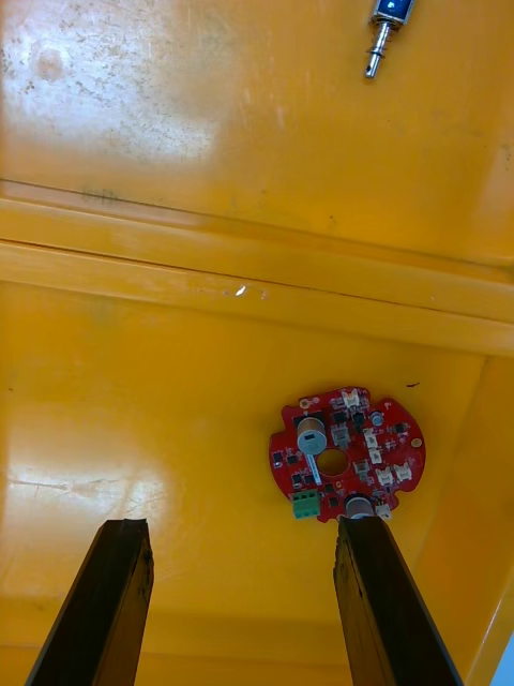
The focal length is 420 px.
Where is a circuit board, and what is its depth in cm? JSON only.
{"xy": [375, 453], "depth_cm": 24.1}
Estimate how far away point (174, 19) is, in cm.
19.2
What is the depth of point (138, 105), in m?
0.202
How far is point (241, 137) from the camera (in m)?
0.208
